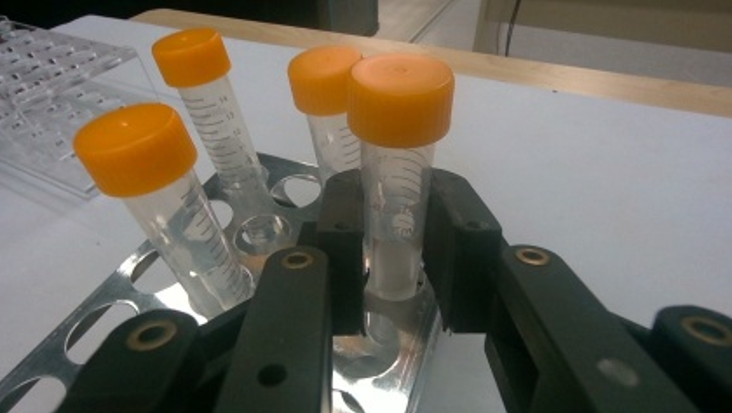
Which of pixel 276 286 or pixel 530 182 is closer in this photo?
pixel 276 286

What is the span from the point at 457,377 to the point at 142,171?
0.149m

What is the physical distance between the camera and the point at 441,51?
1.478 feet

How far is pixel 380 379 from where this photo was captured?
0.082 meters

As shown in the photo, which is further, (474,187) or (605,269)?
(474,187)

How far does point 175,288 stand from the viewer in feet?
0.385

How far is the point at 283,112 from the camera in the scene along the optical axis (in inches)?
12.81

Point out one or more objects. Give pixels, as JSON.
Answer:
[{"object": "capped tube", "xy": [398, 180]}]

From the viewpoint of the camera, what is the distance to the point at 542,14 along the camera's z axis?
1.299 m

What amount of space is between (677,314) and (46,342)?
0.149 meters

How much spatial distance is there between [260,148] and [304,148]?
0.111 feet

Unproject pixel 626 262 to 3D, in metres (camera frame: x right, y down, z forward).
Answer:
(0.141, 0.030, 0.204)

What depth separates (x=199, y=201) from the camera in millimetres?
90

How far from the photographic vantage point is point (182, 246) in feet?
0.299

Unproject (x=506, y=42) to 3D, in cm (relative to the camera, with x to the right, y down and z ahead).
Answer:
(53.0, -62.1, 142.5)

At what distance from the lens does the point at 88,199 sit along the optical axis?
0.838 ft

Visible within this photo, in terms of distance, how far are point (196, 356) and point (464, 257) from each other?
0.052 meters

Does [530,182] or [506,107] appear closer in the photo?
[530,182]
